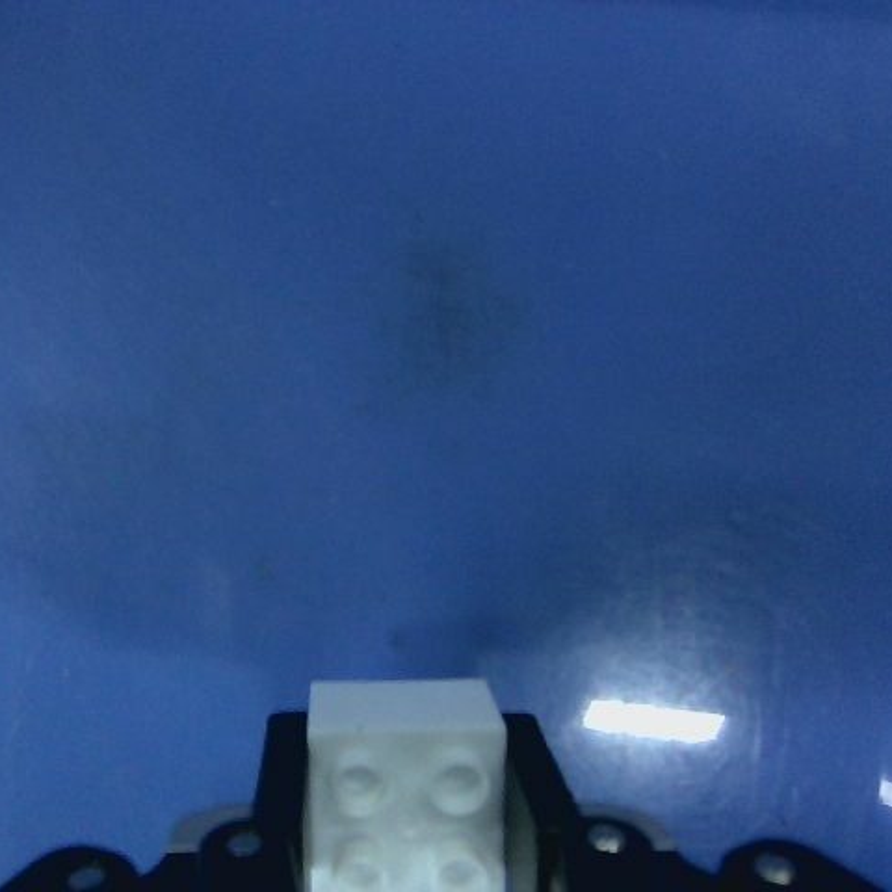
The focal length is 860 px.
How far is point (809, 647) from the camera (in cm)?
17.1
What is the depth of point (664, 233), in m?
0.16
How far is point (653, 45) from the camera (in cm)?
16.0
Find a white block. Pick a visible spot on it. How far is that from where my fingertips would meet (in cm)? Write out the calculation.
Where the fingertips would meet: pixel (409, 758), depth ≈ 16.0 cm
White block: pixel (406, 753), depth ≈ 13.7 cm
Ahead = object depth - fingertip depth = 13.7 - 16.0 = -2.3 cm
Right of the fingertips ≈ -0.2 cm
Down from the fingertips ≈ -0.9 cm
Total distance = √(ahead² + right² + down²) = √((-2.3)² + (-0.2)² + (-0.9)²) = 2.5 cm
